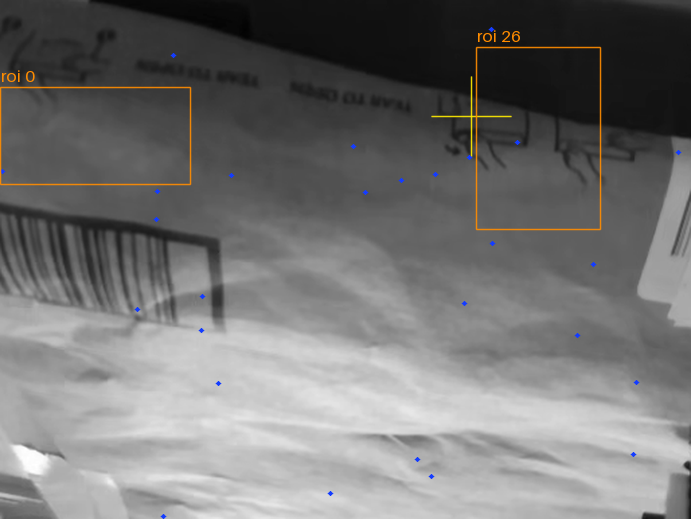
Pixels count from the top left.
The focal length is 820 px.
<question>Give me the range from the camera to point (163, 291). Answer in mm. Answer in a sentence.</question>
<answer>From the viewpoint of this photo, point (163, 291) is 206 mm away.</answer>
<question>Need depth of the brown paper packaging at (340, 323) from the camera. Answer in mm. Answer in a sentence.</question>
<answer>From the viewpoint of this photo, the brown paper packaging at (340, 323) is 204 mm away.</answer>
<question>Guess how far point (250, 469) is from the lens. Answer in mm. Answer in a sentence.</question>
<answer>Seen from the camera, point (250, 469) lies at a depth of 347 mm.</answer>
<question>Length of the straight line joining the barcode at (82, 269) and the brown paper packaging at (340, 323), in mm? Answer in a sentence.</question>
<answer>The direct distance between the barcode at (82, 269) and the brown paper packaging at (340, 323) works out to 65 mm.</answer>
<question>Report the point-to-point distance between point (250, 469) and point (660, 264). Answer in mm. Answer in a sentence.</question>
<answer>The distance from point (250, 469) to point (660, 264) is 217 mm.</answer>
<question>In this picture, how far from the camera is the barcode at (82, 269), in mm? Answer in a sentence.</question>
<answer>The barcode at (82, 269) is at a depth of 204 mm.</answer>
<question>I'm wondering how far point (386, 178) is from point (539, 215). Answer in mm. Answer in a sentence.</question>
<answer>As the crow flies, point (539, 215) to point (386, 178) is 34 mm.</answer>
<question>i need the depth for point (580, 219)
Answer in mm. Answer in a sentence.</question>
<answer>The distance between the lens and point (580, 219) is 177 mm.</answer>
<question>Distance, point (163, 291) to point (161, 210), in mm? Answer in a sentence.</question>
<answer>distance from point (163, 291) to point (161, 210) is roughly 26 mm</answer>
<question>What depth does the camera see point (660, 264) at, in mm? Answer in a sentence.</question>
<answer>The depth of point (660, 264) is 180 mm.</answer>
